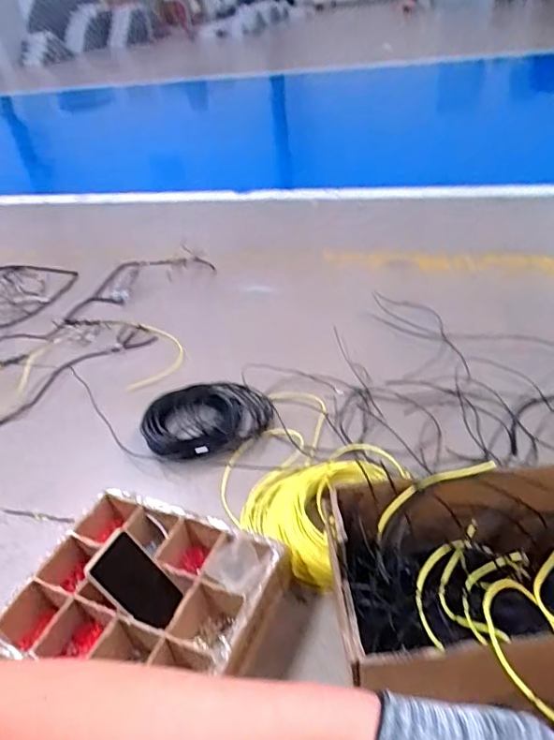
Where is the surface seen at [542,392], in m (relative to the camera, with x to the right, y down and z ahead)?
(0.544, 0.047, 1.093)

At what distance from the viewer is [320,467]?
0.883 m

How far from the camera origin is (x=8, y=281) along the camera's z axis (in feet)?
5.702

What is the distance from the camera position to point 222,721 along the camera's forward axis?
272mm

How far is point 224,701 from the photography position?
0.923ft

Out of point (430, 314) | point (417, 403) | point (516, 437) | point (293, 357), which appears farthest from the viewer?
point (293, 357)

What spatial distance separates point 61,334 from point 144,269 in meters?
0.351

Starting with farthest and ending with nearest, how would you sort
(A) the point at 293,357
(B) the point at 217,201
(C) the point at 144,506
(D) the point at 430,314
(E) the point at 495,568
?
1. (B) the point at 217,201
2. (A) the point at 293,357
3. (D) the point at 430,314
4. (C) the point at 144,506
5. (E) the point at 495,568

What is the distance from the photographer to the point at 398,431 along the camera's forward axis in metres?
1.067

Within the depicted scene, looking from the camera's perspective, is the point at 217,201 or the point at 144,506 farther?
the point at 217,201

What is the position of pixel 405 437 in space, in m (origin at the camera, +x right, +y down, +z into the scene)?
(0.255, 0.134, 1.055)

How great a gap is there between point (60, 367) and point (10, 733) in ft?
3.731

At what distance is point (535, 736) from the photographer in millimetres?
284

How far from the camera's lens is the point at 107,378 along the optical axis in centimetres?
128.5

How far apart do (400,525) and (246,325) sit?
3.419ft

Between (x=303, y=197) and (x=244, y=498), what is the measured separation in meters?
1.506

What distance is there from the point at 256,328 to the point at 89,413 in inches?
22.23

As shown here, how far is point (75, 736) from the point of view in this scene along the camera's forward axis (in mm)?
257

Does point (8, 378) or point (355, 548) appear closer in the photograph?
point (355, 548)

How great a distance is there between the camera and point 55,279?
173.0 centimetres

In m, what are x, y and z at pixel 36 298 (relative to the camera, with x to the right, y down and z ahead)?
(-0.727, -0.216, 1.609)

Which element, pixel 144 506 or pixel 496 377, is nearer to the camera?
pixel 144 506

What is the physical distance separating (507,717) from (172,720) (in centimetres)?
18.0
